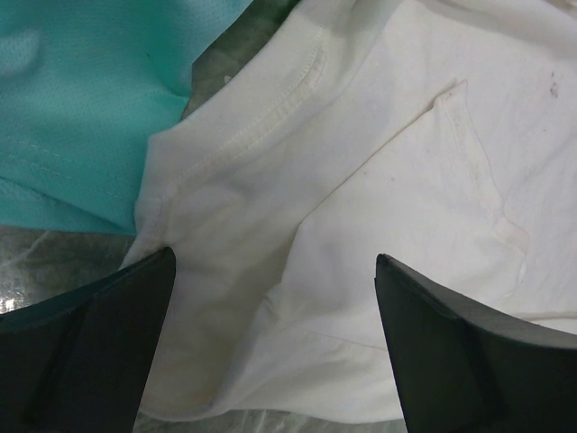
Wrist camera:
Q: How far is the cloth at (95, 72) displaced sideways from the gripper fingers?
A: Left 6.2 cm.
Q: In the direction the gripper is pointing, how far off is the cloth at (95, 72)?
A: Roughly 3.6 cm.
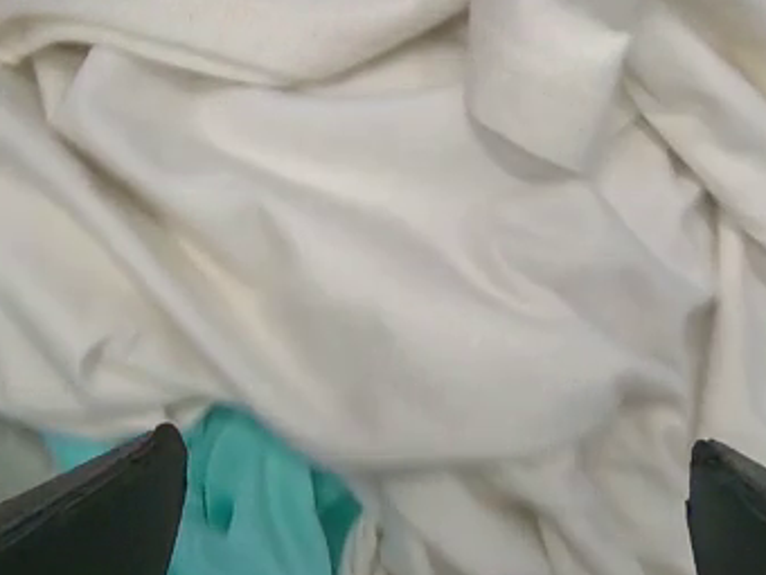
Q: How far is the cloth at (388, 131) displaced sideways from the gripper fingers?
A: Left 1.7 cm.
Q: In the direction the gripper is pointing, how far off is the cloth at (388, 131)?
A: Roughly 11.3 cm.
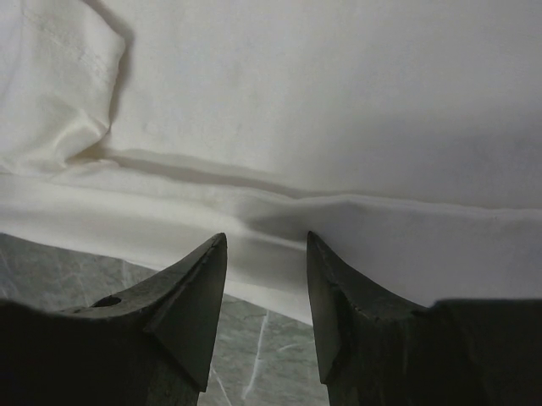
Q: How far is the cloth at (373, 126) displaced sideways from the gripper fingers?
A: Right 3.9 cm.
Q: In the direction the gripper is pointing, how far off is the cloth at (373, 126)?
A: Roughly 1.4 cm.
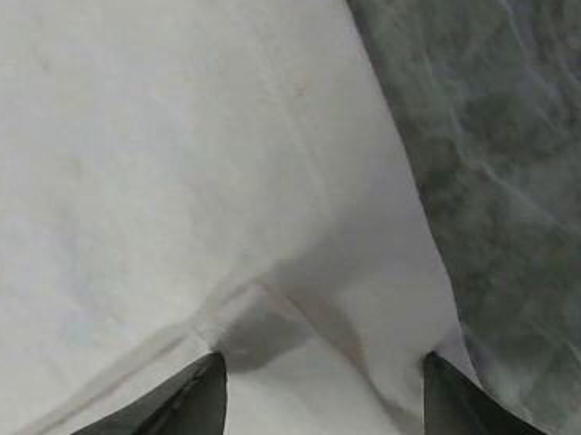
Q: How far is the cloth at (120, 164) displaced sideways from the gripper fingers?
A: Left 4.6 cm.
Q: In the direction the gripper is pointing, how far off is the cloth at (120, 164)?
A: Roughly 3.1 cm.
